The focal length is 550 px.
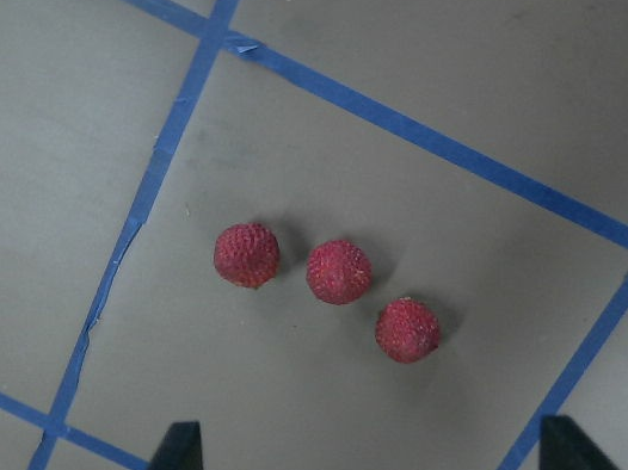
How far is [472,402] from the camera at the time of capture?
0.293m

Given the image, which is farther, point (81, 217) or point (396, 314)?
point (81, 217)

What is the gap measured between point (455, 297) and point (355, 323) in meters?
0.053

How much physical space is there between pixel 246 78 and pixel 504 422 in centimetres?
22.2

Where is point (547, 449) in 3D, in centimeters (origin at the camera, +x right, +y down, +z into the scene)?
(5.9, 5.5, 14.0)

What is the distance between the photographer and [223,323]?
29.7cm

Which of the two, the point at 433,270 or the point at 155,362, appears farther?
the point at 155,362

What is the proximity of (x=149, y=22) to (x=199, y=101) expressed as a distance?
0.043 metres

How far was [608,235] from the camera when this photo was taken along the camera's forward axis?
0.265m

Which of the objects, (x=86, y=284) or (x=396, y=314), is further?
(x=86, y=284)

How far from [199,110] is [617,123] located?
197 millimetres

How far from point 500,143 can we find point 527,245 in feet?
0.170

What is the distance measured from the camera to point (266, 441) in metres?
0.311

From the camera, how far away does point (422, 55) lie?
0.255m

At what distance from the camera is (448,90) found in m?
0.257

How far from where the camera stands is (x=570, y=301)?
275 millimetres

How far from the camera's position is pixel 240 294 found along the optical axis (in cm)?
29.3

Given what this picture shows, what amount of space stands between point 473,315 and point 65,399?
231 millimetres

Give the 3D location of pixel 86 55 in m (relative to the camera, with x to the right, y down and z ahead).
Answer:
(-0.110, -0.087, 0.271)

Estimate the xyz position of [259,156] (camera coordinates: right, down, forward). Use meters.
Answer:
(-0.027, -0.039, 0.274)

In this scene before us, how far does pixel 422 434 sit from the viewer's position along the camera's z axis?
300mm
